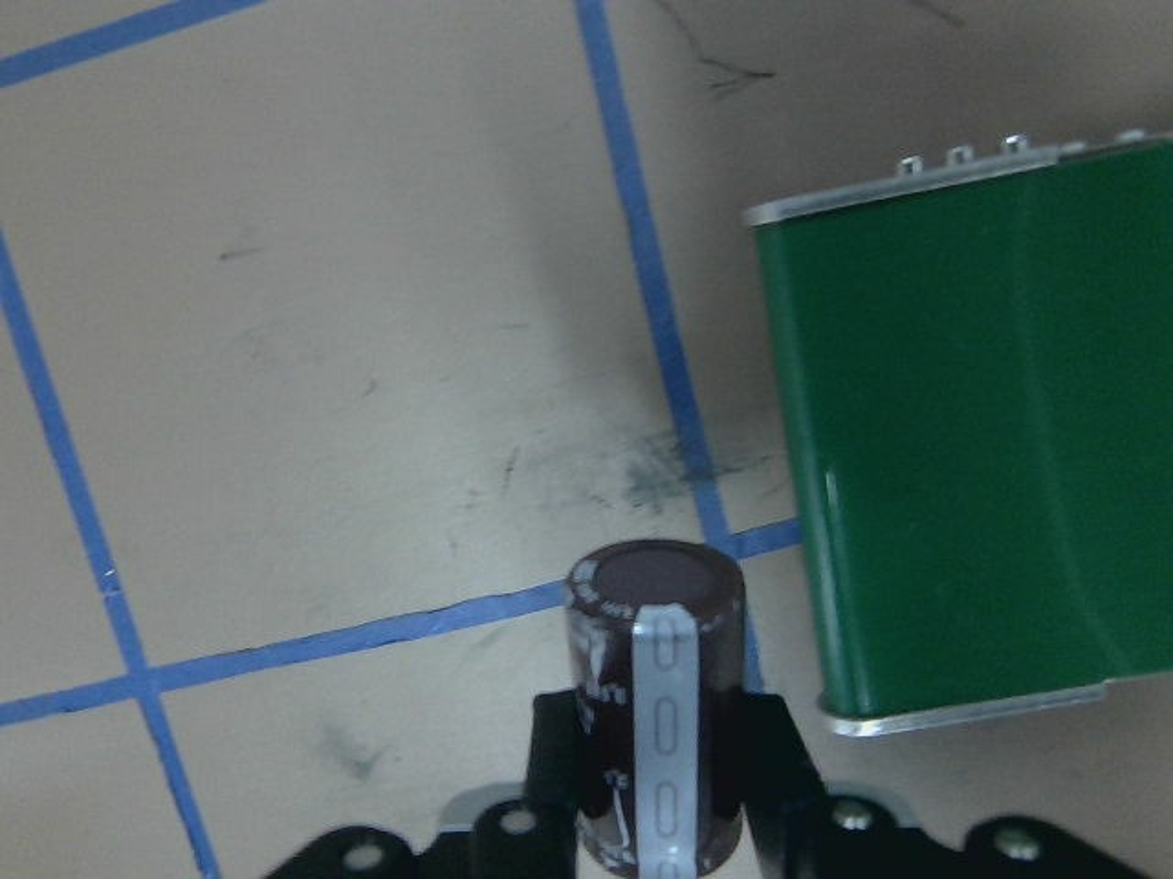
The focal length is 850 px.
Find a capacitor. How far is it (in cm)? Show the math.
Location: (653, 605)
Edge pixels: (578, 709), (739, 709)
Span in pixels = 739 − 578 = 161 px
True span ≈ 2.7 cm
Distance from the camera = focal length × true span ÷ span in pixels = 850 × 2.7 ÷ 161 = 14.3 cm
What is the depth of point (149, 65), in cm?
31.0
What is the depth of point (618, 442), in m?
0.321
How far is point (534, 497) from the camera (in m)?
0.327
